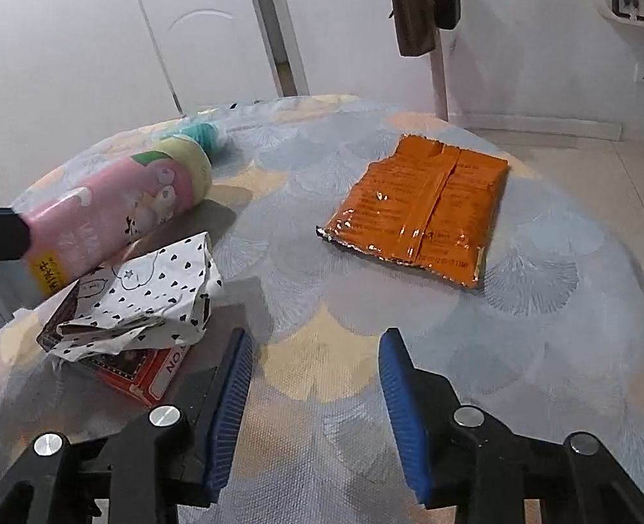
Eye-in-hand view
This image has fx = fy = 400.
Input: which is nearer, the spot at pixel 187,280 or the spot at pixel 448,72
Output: The spot at pixel 187,280
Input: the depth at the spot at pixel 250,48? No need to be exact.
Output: About 1563 mm
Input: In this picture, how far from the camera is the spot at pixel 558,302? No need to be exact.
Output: About 151 mm
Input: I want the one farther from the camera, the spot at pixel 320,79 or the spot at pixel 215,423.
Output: The spot at pixel 320,79
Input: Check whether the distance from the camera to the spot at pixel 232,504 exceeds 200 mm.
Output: No
